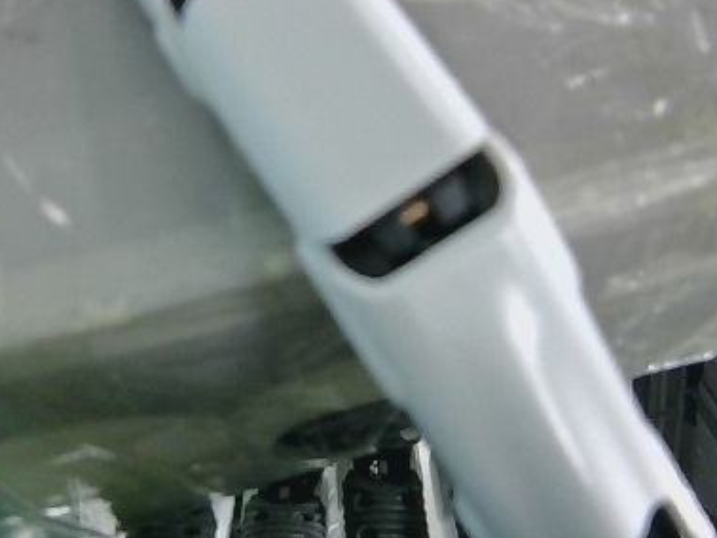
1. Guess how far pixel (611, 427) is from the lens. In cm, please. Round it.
roughly 7 centimeters
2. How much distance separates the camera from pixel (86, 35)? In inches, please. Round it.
roughly 4 inches
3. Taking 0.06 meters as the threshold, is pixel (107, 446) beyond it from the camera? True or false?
true
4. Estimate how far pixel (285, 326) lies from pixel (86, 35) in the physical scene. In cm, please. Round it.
roughly 4 centimeters
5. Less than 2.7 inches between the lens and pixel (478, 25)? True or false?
false
